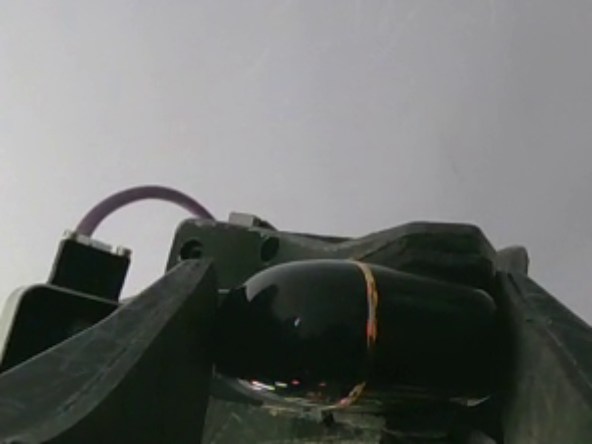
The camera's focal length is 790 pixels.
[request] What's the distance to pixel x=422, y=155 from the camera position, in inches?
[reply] It's about 28.1 in away.
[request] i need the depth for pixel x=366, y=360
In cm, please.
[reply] That's 11.5 cm.
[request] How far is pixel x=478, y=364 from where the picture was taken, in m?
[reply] Its depth is about 0.094 m.
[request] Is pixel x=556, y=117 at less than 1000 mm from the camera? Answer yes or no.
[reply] Yes.
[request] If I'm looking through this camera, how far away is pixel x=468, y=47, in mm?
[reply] Close to 690 mm.
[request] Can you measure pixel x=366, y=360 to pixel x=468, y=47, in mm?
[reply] It comes to 619 mm.
